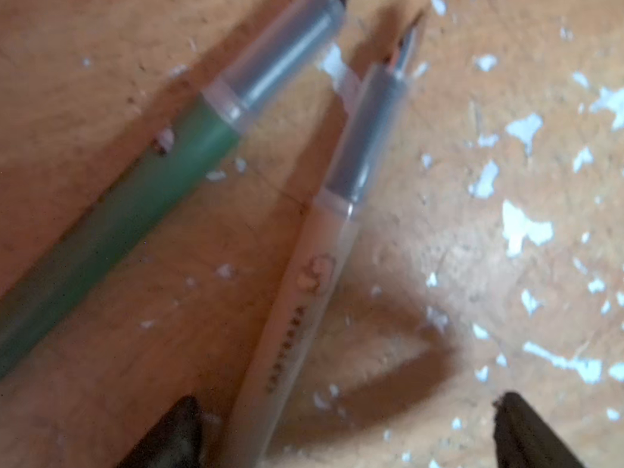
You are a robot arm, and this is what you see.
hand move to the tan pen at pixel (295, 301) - 0.010 meters to the left; 0.026 meters up; 0.008 meters forward
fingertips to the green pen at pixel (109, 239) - 0.045 meters to the left; 0.044 meters up; 0.005 meters forward
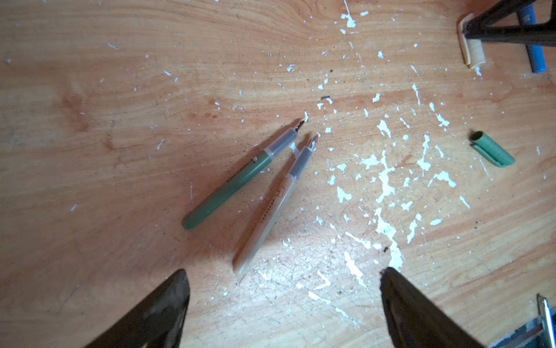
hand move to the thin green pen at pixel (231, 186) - 0.038 meters to the left; 0.007 meters up; 0.068 meters forward
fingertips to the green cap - 0.241 meters to the right; 0.005 meters up; 0.142 meters forward
